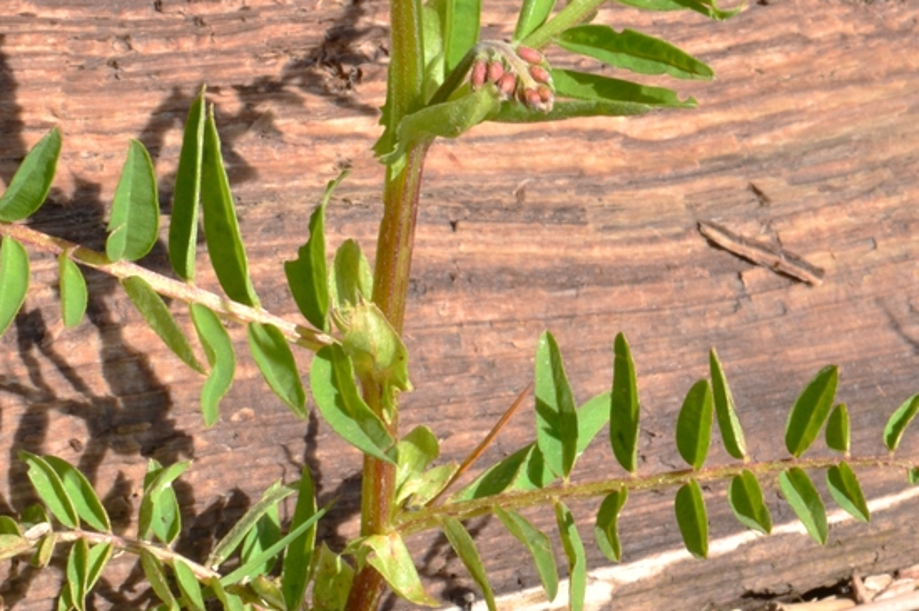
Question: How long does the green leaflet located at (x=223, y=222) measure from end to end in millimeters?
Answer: 31 millimetres end to end.

